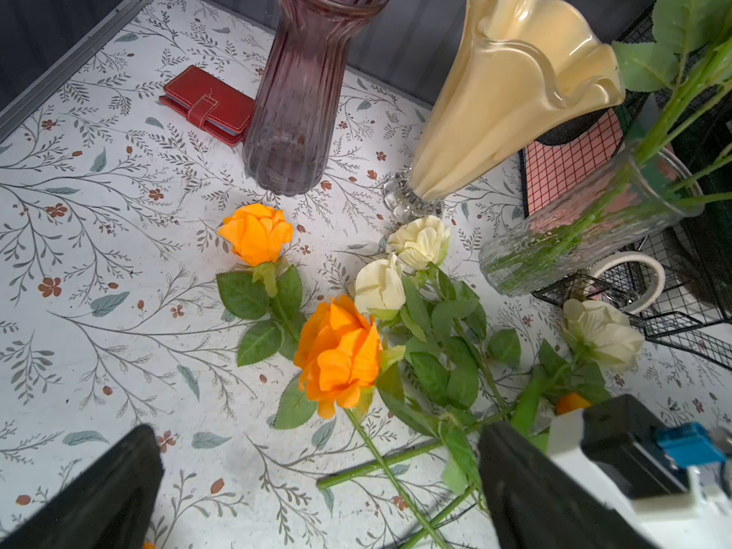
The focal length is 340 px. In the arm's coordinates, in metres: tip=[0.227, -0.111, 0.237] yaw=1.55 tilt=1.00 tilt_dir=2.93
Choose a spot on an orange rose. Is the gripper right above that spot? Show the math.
Orange rose: pixel (338, 351)
Where the gripper would land: (242, 446)
Gap right in the image ≈ 0.049 m
Gap up in the image ≈ 0.053 m
Image right, in the arm's axes = (cos(yaw), sin(yaw)) = (cos(1.55), sin(1.55)) = (0.021, 1.000)
Image up, in the arm's axes = (-sin(yaw), cos(yaw)) = (-1.000, 0.021)
Move = gap right · image right + gap up · image up = 0.049 · (0.021, 1.000) + 0.053 · (-1.000, 0.021) = (-0.052, 0.050) m
New position = tip + move = (0.227, -0.111) + (-0.052, 0.050) = (0.175, -0.061) m
Length of the move = √((-0.052)² + 0.050²) = 0.072 m
Lined up (within 0.02 m)? 0.072 ≥ 0.02, so no
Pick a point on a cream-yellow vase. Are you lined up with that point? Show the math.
Cream-yellow vase: pixel (533, 71)
Where the gripper would land: (242, 446)
Gap right in the image ≈ 0.169 m
Gap up in the image ≈ 0.228 m
Image right, in the arm's axes = (cos(yaw), sin(yaw)) = (cos(1.55), sin(1.55)) = (0.021, 1.000)
Image up, in the arm's axes = (-sin(yaw), cos(yaw)) = (-1.000, 0.021)
Move = gap right · image right + gap up · image up = 0.169 · (0.021, 1.000) + 0.228 · (-1.000, 0.021) = (-0.224, 0.174) m
New position = tip + move = (0.227, -0.111) + (-0.224, 0.174) = (0.003, 0.063) m
Length of the move = √((-0.224)² + 0.174²) = 0.284 m
Lined up (within 0.02 m)? 0.284 ≥ 0.02, so no
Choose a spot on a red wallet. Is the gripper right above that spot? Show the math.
Red wallet: pixel (199, 96)
Where the gripper would land: (242, 446)
Gap right in the image ≈ -0.090 m
Gap up in the image ≈ 0.350 m
Image right, in the arm's axes = (cos(yaw), sin(yaw)) = (cos(1.55), sin(1.55)) = (0.021, 1.000)
Image up, in the arm's axes = (-sin(yaw), cos(yaw)) = (-1.000, 0.021)
Move = gap right · image right + gap up · image up = -0.090 · (0.021, 1.000) + 0.350 · (-1.000, 0.021) = (-0.352, -0.083) m
New position = tip + move = (0.227, -0.111) + (-0.352, -0.083) = (-0.125, -0.194) m
Length of the move = √((-0.352)² + (-0.083)²) = 0.362 m
Lined up (within 0.02 m)? 0.362 ≥ 0.02, so no
